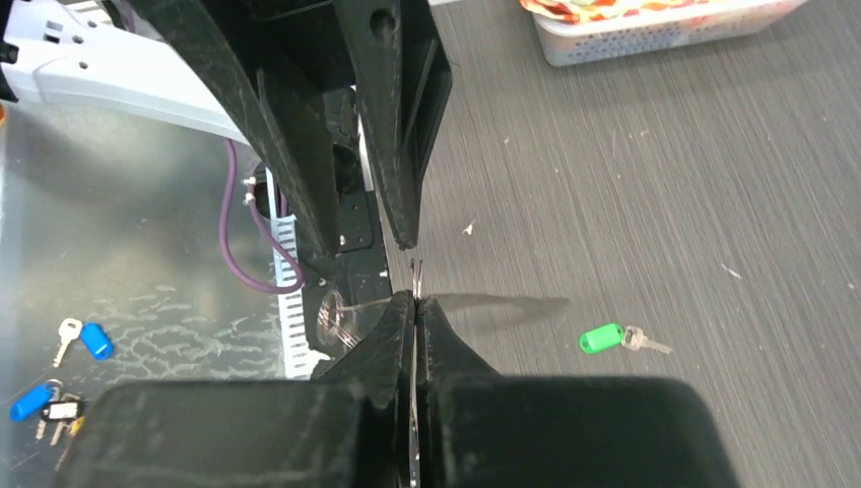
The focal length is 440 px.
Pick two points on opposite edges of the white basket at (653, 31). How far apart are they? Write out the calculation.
Physical span: about 28.8 cm
Edge pixels: (540, 41), (770, 24)
Apparent span = sqrt((770 - 540)^2 + (41 - 24)^2) = 231 px
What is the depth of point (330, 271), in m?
0.50
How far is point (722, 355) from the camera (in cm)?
46.0
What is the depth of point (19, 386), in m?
0.48
